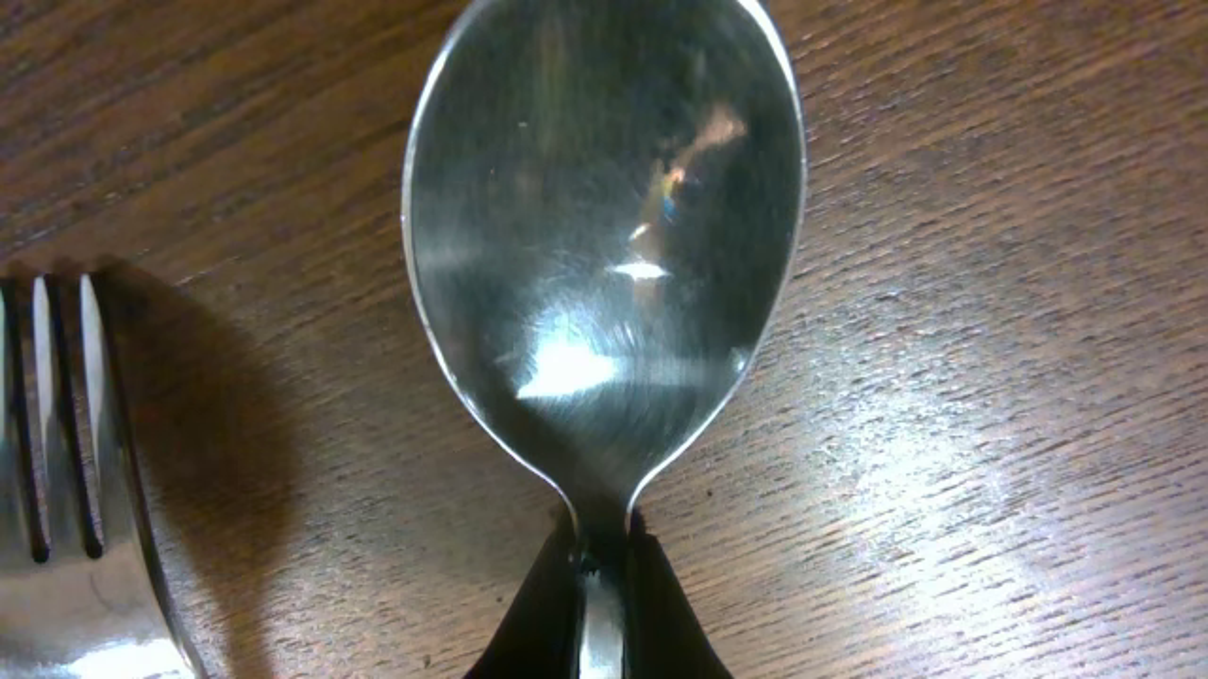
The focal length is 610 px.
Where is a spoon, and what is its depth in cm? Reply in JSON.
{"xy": [604, 246], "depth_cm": 7.5}
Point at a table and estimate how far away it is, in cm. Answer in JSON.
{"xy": [982, 380], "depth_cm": 8.7}
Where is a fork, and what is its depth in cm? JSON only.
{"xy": [59, 472], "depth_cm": 8.3}
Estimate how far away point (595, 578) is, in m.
0.09
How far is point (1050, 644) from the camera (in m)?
0.11
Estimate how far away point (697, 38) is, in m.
0.07
